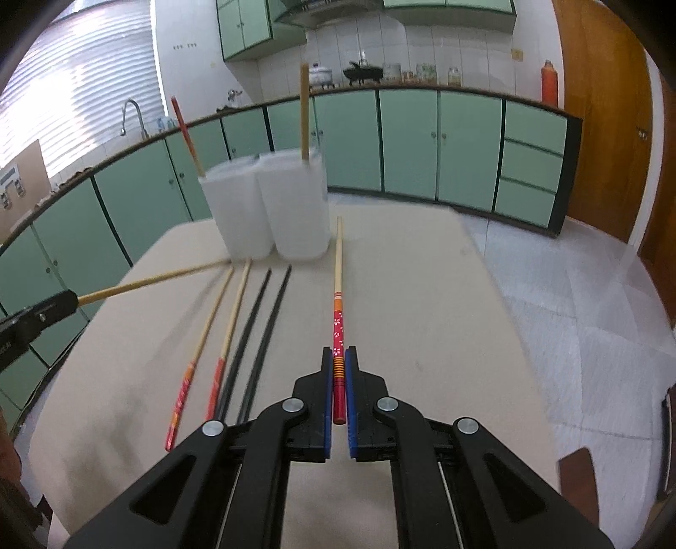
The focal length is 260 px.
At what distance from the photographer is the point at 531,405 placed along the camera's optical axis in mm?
143

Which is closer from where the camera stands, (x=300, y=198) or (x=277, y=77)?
(x=300, y=198)

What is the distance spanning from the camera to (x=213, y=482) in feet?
0.155

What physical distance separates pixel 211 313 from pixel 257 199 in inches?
5.43

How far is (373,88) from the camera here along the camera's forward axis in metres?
1.197

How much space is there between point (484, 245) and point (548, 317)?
0.522 metres

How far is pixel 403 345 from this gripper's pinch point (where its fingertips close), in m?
0.095

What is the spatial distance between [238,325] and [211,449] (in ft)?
0.657

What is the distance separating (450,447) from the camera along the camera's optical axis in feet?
0.201

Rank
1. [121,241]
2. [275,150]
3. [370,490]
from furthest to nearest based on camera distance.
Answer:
[275,150] > [121,241] > [370,490]

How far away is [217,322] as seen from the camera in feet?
0.824

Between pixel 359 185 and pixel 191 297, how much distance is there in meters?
1.647

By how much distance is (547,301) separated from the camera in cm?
84.9

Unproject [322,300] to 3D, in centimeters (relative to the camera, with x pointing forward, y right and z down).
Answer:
(25.9, -1.6, 1.3)

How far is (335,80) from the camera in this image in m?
1.712

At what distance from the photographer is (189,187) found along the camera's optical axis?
4.383 ft

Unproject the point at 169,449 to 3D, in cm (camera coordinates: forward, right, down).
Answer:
(14.1, -13.2, 12.7)

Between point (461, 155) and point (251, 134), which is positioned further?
point (251, 134)

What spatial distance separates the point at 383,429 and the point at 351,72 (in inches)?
77.46

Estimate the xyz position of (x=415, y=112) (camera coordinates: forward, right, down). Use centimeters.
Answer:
(118.9, 44.3, -99.6)

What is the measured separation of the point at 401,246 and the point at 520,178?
4.408ft

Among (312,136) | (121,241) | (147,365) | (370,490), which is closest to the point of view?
(370,490)

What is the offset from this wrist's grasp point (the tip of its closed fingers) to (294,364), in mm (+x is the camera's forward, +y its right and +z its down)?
(75, -37, 27)

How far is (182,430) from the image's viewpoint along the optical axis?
0.159 m

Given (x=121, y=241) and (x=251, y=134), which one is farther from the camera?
(x=251, y=134)

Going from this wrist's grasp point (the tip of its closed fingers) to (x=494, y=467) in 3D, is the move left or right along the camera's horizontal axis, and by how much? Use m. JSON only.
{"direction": "right", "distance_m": 0.042}

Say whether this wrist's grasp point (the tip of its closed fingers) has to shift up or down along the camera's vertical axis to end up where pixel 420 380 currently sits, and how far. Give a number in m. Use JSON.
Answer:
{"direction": "down", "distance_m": 0.034}
